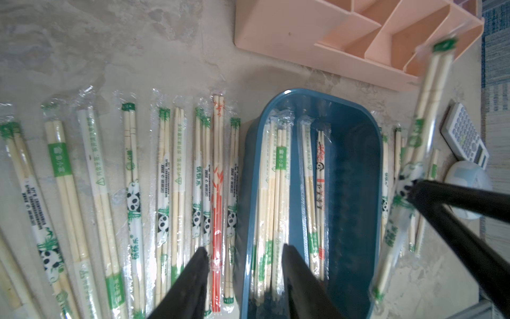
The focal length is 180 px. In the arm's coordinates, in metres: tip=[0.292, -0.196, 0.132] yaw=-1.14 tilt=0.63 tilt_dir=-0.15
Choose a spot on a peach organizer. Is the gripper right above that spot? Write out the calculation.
Peach organizer: at (356, 39)
Spot straight below the gripper: (211, 209)
Offset right in the picture ~ 0.175 m
Offset up in the picture ~ 0.194 m
Picture right, in the arm's axes = (cos(yaw), sin(yaw)) = (cos(-1.14), sin(-1.14)) = (0.418, -0.909)
Picture up, in the arm's axes = (-sin(yaw), cos(yaw)) = (0.909, 0.418)
Move = offset right * picture right + offset up * picture up = 0.175 * (0.418, -0.909) + 0.194 * (0.909, 0.418) = (0.249, -0.078) m
Goal = tip + move = (0.292, -0.196) + (0.249, -0.078) = (0.541, -0.274) m
Distance to move = sqrt(0.249**2 + (-0.078)**2) = 0.261 m
Lined up (within 0.02 m)? 0.261 >= 0.02, so no
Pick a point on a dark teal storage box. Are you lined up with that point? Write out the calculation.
Dark teal storage box: at (355, 152)
Spot straight below the gripper: (211, 209)
Offset right in the picture ~ 0.170 m
Offset up in the picture ~ 0.059 m
Picture right, in the arm's axes = (cos(yaw), sin(yaw)) = (cos(-1.14), sin(-1.14)) = (0.418, -0.909)
Picture up, in the arm's axes = (-sin(yaw), cos(yaw)) = (0.909, 0.418)
Move = offset right * picture right + offset up * picture up = 0.170 * (0.418, -0.909) + 0.059 * (0.909, 0.418) = (0.125, -0.130) m
Goal = tip + move = (0.292, -0.196) + (0.125, -0.130) = (0.417, -0.326) m
Distance to move = sqrt(0.125**2 + (-0.130)**2) = 0.180 m
Lined up (within 0.02 m)? 0.180 >= 0.02, so no
